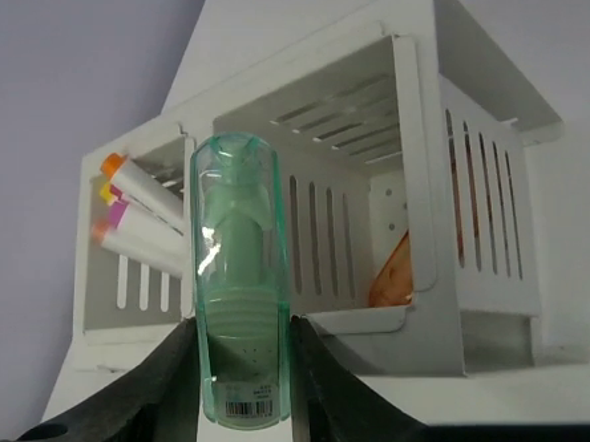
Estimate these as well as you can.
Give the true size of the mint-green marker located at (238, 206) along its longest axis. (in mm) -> ~72 mm.
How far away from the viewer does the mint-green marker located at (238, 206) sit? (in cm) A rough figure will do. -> ~13 cm.
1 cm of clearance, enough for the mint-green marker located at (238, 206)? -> No.
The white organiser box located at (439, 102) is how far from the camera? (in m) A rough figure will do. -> ~0.13 m.
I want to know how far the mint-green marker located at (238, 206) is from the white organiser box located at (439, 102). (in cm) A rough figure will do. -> ~6 cm.
